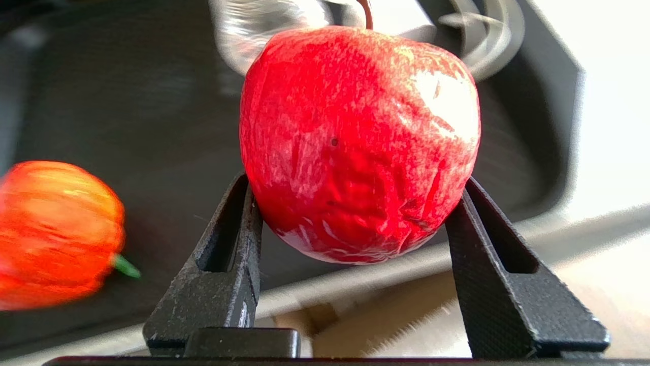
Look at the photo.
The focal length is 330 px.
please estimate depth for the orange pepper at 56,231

About 15.5 cm.

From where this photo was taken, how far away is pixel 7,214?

About 14.8 cm.

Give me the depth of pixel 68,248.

About 15.8 cm.

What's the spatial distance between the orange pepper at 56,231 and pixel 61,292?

About 3.5 cm.

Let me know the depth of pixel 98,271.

About 17.4 cm.

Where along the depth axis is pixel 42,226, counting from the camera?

About 15.2 cm.

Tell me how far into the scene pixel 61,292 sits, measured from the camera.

About 16.5 cm.

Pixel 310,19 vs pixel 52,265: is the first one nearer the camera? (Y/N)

N.

